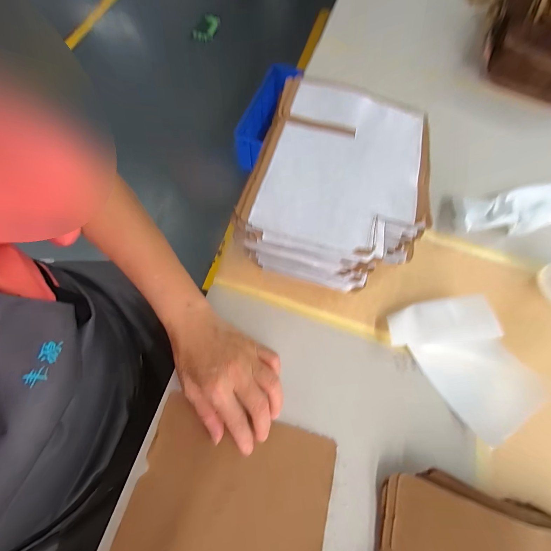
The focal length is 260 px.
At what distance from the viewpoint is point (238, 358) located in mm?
268

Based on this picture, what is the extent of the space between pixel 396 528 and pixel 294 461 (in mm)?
112

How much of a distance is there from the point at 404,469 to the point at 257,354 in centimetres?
19.3

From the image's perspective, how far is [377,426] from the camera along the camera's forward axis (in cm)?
29.4

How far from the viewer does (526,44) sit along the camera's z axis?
0.440 meters

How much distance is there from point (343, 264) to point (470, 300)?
159 mm

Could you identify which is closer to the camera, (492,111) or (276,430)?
(276,430)

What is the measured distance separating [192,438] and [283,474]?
0.103m

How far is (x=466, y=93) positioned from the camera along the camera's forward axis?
51.0 centimetres

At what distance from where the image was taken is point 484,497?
24.5cm

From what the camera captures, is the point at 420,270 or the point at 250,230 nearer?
the point at 250,230

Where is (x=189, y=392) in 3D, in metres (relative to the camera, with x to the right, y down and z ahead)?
(-0.088, 0.120, 0.270)

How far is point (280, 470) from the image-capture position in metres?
0.277

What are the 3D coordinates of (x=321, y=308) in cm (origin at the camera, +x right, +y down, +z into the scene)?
(6.0, 4.3, 34.1)

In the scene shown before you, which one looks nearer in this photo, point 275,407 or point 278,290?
point 275,407

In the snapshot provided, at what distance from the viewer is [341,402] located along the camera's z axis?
1.003ft

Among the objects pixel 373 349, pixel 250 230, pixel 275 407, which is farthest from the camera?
pixel 373 349

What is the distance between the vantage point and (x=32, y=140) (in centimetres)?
18.6

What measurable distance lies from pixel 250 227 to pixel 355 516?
32.2 cm

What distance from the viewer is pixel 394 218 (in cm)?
29.8

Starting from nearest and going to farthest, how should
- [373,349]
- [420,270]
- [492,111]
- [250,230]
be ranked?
[250,230], [373,349], [420,270], [492,111]

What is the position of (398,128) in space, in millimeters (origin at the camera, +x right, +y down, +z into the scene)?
(161, -194, 343)

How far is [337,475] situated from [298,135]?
404 mm
